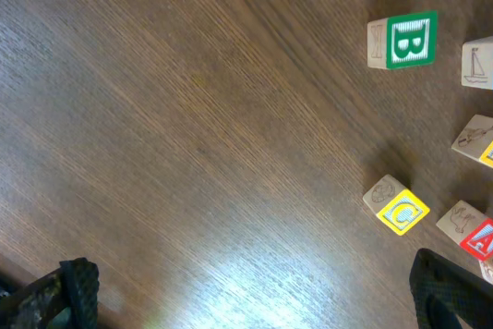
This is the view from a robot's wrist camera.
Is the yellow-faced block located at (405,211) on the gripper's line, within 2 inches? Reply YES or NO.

NO.

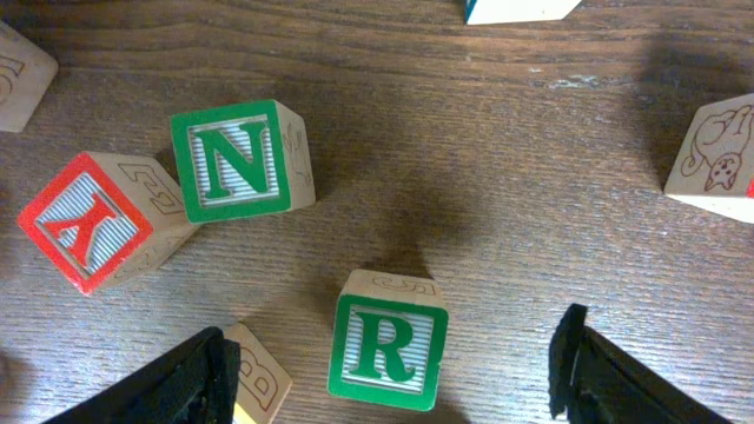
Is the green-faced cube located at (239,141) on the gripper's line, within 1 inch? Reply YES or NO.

NO.

